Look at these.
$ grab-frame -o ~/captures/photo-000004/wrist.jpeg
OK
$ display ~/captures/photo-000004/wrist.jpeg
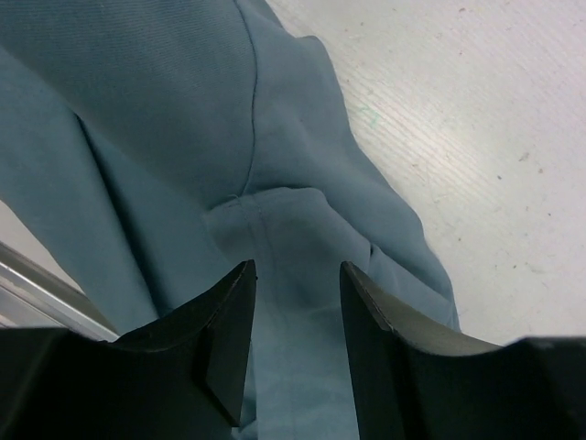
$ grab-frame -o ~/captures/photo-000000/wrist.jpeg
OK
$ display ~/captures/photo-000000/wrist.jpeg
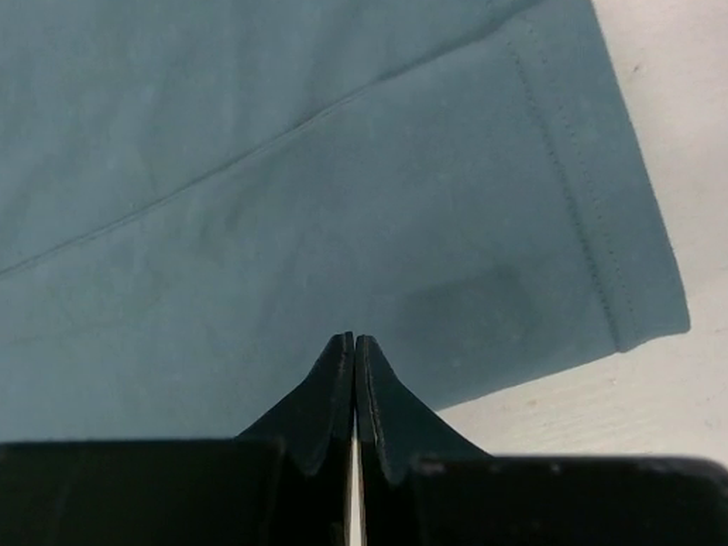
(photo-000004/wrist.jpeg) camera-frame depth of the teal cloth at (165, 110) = 12.8 cm
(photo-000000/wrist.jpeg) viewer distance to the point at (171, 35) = 16.7 cm
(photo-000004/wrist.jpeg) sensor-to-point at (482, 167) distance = 23.8 cm
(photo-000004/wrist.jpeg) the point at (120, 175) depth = 23.7 cm
